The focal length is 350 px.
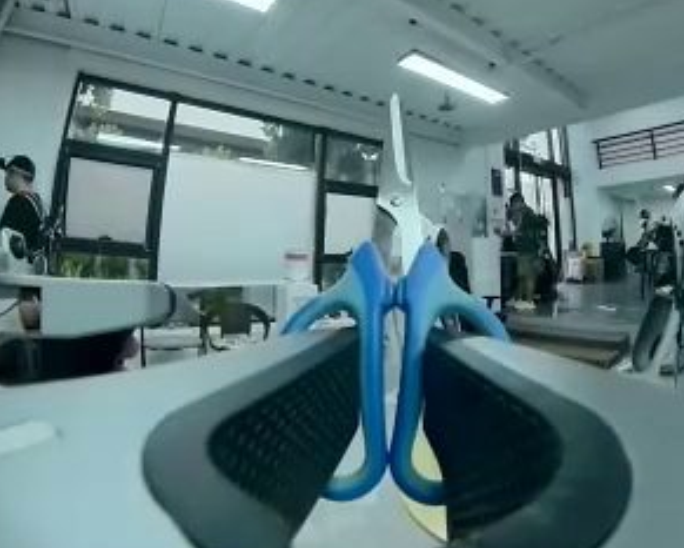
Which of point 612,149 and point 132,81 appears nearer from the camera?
point 132,81

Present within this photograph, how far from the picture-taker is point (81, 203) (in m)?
2.834

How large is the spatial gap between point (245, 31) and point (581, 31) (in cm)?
268.9

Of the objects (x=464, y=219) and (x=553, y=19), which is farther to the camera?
(x=464, y=219)

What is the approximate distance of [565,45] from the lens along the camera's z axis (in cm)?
208.3

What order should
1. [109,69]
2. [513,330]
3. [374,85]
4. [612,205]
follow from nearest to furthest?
1. [109,69]
2. [374,85]
3. [513,330]
4. [612,205]

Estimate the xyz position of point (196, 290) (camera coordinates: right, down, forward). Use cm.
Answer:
(-137.3, 19.7, 340.1)

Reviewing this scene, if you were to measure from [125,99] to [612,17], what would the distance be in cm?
417.0

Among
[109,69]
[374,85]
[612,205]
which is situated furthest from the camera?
[612,205]

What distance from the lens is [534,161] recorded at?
4840mm

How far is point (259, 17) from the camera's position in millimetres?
2130

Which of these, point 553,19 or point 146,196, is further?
point 146,196

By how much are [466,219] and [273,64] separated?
111.33 inches

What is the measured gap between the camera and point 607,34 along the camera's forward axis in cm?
180.4

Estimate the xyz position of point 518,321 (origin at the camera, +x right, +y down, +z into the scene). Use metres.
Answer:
(1.935, 0.611, 3.798)

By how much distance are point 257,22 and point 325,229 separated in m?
2.277

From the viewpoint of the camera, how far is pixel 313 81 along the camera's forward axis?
127.03 inches

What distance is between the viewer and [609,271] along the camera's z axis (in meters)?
5.291

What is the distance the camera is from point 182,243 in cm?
327.2

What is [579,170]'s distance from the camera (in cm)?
472.4

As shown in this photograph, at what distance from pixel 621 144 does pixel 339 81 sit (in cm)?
439.8

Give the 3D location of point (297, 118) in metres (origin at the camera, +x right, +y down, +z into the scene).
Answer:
(-0.524, -1.643, 3.583)

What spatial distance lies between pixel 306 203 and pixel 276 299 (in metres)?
1.065
